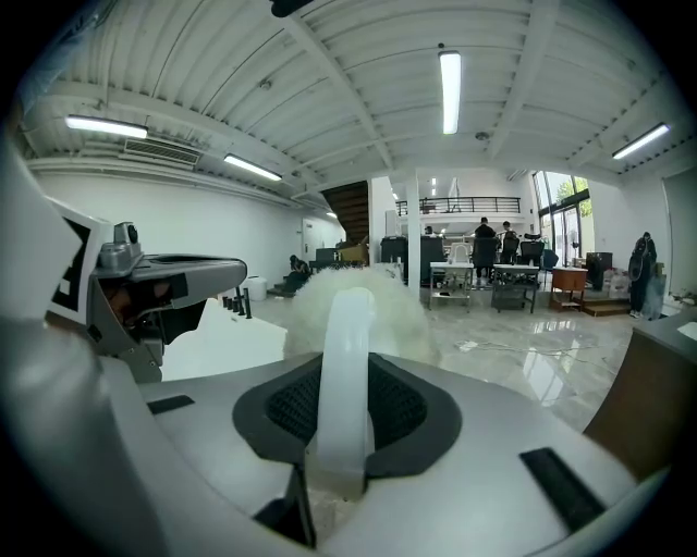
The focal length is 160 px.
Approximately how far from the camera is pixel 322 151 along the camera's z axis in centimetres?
268.4

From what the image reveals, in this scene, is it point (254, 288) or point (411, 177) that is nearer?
point (411, 177)

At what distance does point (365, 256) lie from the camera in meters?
3.67

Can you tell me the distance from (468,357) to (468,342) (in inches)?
11.97

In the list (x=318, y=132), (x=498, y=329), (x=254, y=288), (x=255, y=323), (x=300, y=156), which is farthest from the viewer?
(x=254, y=288)

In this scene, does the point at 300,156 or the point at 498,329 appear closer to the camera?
the point at 498,329

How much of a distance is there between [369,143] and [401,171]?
3.438 feet

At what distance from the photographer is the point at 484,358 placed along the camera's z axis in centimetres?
117.6

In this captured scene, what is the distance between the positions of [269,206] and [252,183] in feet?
2.68

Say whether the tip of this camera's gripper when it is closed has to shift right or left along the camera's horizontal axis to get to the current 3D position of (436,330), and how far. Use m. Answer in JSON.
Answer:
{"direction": "right", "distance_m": 1.100}

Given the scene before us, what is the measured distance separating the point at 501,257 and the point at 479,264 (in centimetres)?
66.8

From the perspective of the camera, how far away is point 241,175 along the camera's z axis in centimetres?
309.7

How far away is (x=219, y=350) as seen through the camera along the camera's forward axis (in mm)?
586

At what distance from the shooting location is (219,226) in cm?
307.4

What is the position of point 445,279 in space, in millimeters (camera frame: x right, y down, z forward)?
(1894, 132, 3000)

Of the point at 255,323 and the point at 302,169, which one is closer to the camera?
the point at 255,323

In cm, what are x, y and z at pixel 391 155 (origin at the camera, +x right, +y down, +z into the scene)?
(80.1, -233.5, 279.1)

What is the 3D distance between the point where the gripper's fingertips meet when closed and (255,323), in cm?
99.0

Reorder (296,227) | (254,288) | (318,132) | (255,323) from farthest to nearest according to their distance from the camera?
(296,227) > (254,288) > (318,132) > (255,323)

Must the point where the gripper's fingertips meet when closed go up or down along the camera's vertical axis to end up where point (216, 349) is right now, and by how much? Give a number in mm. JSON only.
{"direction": "down", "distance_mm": 306}

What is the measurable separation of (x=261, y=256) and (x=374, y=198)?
10.804 ft

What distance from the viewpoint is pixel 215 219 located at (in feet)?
9.71

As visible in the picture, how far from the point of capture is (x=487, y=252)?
8.998 ft

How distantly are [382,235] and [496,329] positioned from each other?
317.8 cm

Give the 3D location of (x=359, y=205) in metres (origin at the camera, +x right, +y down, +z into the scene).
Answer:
(0.251, -1.922, 4.451)

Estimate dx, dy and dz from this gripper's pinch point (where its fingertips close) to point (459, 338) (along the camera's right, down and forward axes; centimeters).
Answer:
(124.3, 71.0, 149.5)

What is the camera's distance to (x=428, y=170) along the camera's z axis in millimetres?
2824
